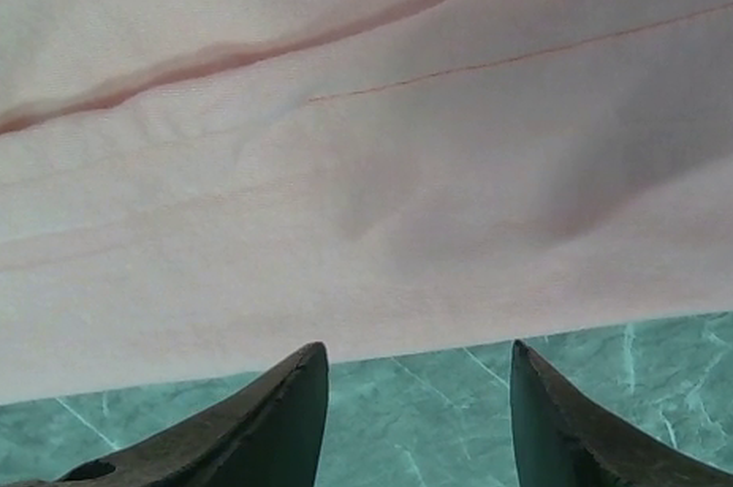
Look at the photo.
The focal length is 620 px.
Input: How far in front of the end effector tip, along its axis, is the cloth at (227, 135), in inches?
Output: 1.8
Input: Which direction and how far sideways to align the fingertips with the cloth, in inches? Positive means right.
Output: -1.9
